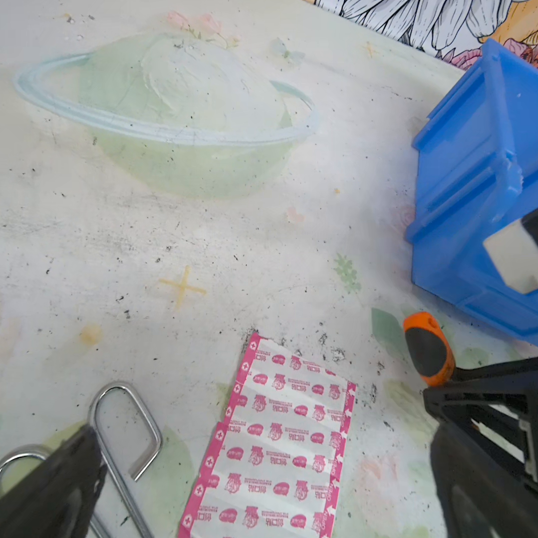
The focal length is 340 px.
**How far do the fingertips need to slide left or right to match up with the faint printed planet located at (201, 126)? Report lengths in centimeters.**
left 6.0

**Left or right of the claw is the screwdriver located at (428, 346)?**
right

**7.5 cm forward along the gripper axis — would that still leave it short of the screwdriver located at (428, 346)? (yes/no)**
Yes

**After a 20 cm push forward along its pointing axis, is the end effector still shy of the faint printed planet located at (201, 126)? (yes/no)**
Yes

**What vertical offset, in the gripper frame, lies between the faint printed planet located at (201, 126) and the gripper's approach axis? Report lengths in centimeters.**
up 4.7

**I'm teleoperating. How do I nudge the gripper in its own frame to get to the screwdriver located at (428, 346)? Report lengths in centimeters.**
right 11.0; down 6.6; forward 11.6

